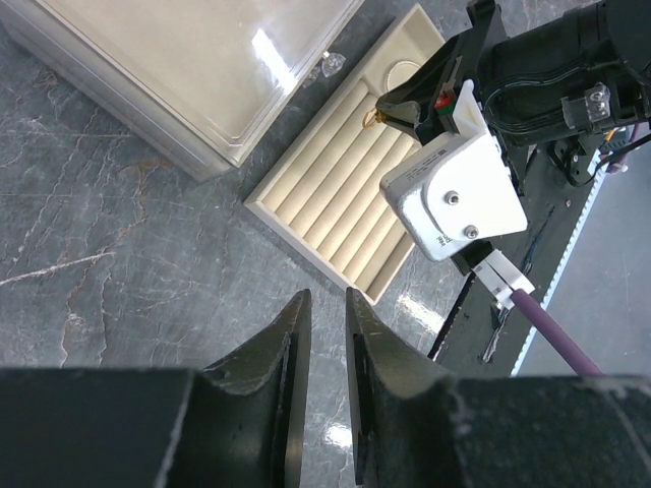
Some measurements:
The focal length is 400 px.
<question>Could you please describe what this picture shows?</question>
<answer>A wrist-mounted view looks down past dark gripper fingers at a grey marble-patterned surface, where another robot arm holds a small ring over a cream tray with padded rows, beside a box with a translucent lid.</answer>
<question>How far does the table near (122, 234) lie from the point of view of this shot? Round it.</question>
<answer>Looking through the camera, the table near (122, 234) is about 27 centimetres away.</answer>
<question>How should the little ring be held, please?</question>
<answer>Gently, with a light pinch at its edge.</answer>
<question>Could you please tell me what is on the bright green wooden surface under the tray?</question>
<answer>The surface is actually grey and marble-patterned, not green wood.</answer>
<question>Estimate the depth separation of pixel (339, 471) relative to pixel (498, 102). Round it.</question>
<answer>The offset in depth of pixel (339, 471) relative to pixel (498, 102) is 16 centimetres.</answer>
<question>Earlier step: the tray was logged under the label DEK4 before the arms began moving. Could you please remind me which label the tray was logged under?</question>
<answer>The tray was logged under the label DEK4.</answer>
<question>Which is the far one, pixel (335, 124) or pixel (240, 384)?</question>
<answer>Ranking pixel (335, 124) and pixel (240, 384) by depth, the farther comes out as pixel (335, 124).</answer>
